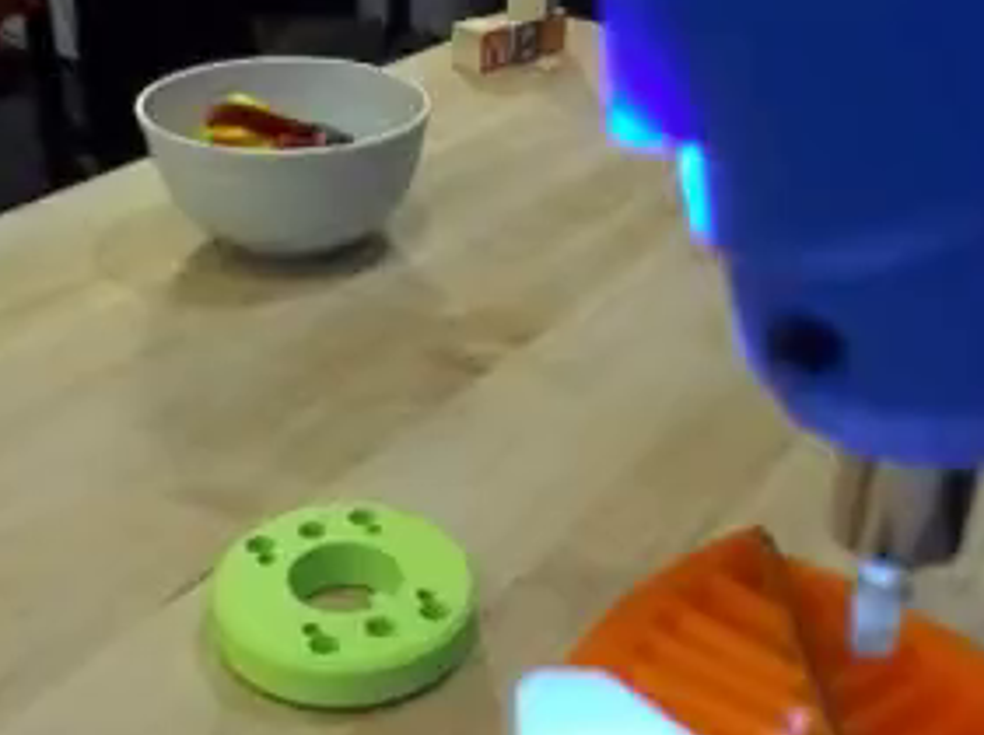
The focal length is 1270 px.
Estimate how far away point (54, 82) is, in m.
2.831
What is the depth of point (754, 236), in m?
0.090
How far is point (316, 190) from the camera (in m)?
0.620
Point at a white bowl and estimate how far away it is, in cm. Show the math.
Pixel: (281, 201)
Opposite edges: (152, 155), (418, 155)
Size in the image = 418 - 152 = 266 px
Actual size: about 13.1 cm
Distance from the camera = focal length * actual size / size in the image = 1270 * 13.1 / 266 = 62.5 cm
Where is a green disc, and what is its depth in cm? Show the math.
Pixel: (344, 579)
Opposite edges: (211, 620), (472, 591)
Size in the image = sqrt((472 - 211)^2 + (620 - 591)^2) = 263 px
Actual size: about 8.5 cm
Distance from the camera = focal length * actual size / size in the image = 1270 * 8.5 / 263 = 41.0 cm
